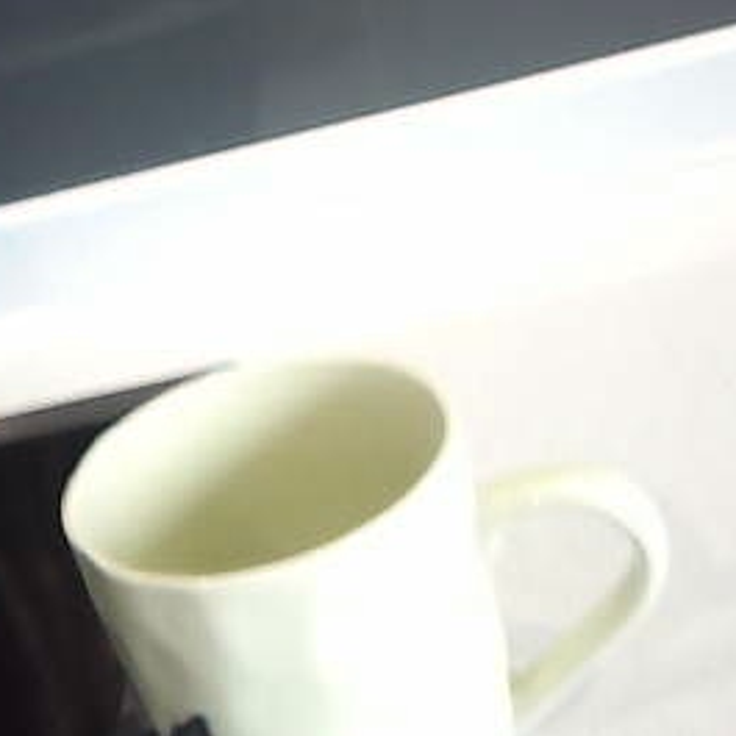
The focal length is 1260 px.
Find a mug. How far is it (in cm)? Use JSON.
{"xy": [276, 526], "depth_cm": 31.4}
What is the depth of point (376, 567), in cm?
24.2
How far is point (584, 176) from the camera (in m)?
0.594
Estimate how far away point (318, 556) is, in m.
0.238
